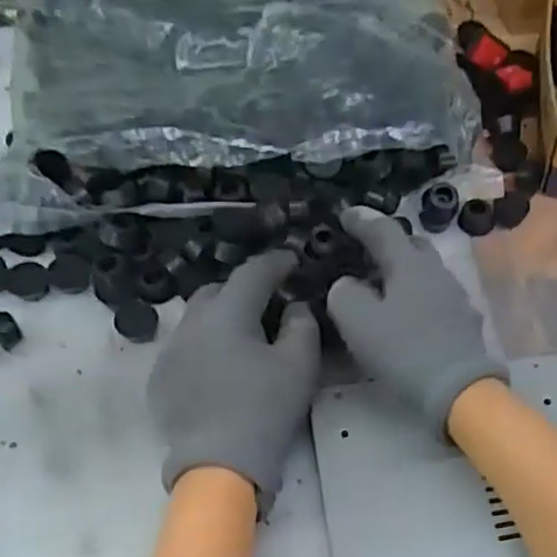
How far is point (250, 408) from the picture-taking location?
0.35 meters

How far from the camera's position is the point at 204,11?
1.751 ft

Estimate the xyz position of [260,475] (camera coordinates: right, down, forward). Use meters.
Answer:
(-0.008, 0.099, 0.347)

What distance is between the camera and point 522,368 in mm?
399

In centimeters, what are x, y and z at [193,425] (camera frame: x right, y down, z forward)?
(-4.0, 7.5, 35.4)

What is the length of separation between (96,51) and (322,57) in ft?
0.55

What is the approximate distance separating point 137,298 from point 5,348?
0.266 ft

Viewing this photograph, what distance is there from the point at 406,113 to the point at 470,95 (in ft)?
0.20

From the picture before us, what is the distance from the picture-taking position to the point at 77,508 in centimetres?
39.8

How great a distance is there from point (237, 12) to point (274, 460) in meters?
0.32

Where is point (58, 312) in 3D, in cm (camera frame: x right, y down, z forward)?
(-13.0, 2.6, 47.2)

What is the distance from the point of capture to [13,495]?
407mm

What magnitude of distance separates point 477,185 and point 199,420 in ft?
0.82

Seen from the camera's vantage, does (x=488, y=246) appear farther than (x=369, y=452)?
Yes

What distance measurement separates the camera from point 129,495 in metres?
0.40

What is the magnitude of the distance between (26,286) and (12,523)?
0.15m

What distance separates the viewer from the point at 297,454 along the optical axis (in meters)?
0.40

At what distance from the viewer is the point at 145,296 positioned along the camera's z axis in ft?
1.51

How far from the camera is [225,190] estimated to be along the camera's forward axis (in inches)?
19.16
